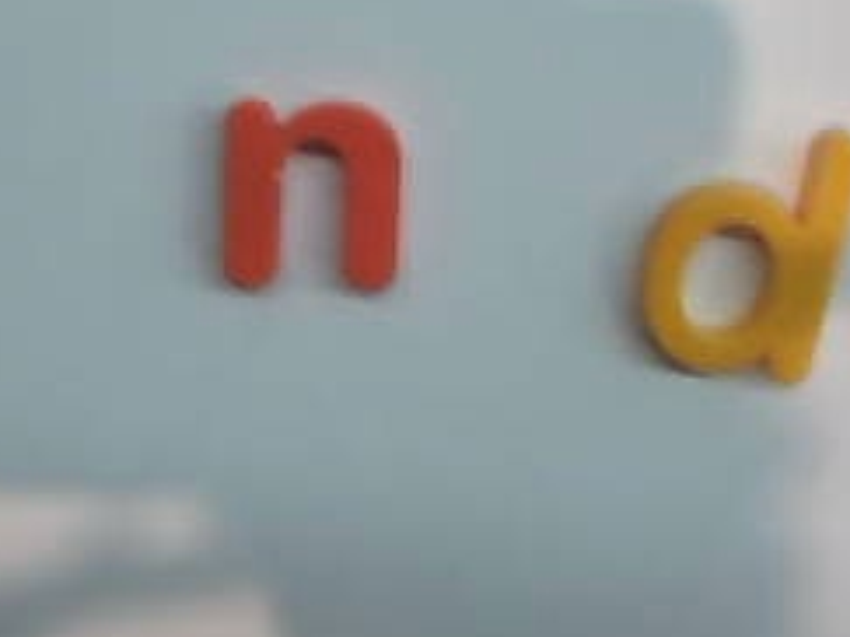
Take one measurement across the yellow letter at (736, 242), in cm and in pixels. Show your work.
Physical size ≈ 2.2 cm
Endpoints: (660, 222), (836, 269)
Size in pixels = √((836 - 660)² + (269 - 222)²) = 182 px
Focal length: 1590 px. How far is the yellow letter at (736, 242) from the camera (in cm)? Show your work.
Distance from the camera = focal length · physical size / size in pixels = 1590 · 2.2 / 182 = 19.2 cm
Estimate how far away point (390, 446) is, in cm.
20.7
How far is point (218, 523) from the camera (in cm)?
21.0
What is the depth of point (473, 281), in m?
0.202
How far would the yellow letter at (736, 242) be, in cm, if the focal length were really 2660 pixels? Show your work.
Distance from the camera = focal length · physical size / size in pixels = 2660 · 2.2 / 182 = 32.2 cm
